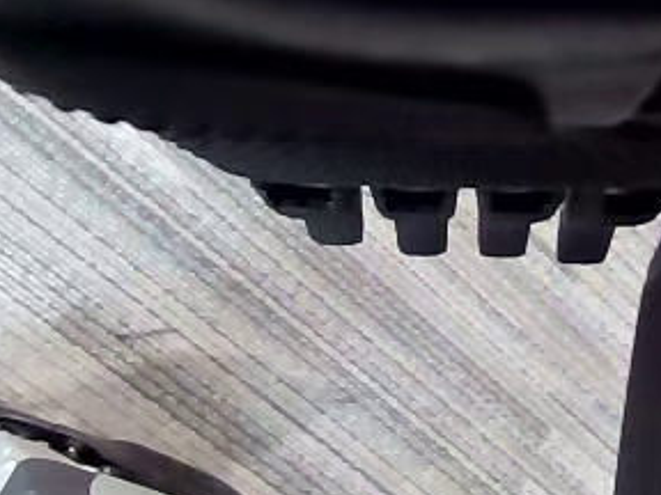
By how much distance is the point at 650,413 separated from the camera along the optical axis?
61 millimetres

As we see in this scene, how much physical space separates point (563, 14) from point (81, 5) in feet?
0.108

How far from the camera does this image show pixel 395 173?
2.78 inches

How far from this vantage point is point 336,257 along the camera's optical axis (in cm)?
47.7

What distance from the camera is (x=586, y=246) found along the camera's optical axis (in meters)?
0.099

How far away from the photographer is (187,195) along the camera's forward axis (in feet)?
1.523

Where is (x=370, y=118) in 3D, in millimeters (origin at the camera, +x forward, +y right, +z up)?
(57, 3, 11)

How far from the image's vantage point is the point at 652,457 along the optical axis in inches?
2.28

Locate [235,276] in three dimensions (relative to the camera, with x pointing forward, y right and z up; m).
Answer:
(0.460, -0.059, -0.019)

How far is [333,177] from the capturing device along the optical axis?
0.074 m

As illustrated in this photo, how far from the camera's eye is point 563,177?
59 mm

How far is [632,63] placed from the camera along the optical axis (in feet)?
0.149

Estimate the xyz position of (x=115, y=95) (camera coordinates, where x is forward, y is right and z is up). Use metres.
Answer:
(0.061, -0.017, 0.012)

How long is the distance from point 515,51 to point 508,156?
1.4cm

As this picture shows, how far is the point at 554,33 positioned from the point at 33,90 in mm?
43
